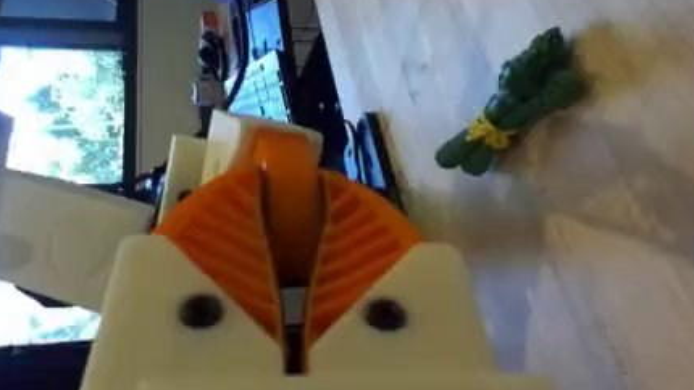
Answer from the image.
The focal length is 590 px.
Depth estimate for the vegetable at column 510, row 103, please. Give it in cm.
29.4

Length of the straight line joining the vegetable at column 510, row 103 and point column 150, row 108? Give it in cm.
268.8

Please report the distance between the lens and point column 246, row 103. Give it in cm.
95.6

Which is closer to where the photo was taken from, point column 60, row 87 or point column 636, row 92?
point column 636, row 92

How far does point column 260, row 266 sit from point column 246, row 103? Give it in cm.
84.0

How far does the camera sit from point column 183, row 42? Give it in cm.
290.8

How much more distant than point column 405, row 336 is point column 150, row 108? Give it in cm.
262.0

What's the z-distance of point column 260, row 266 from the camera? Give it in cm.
14.5

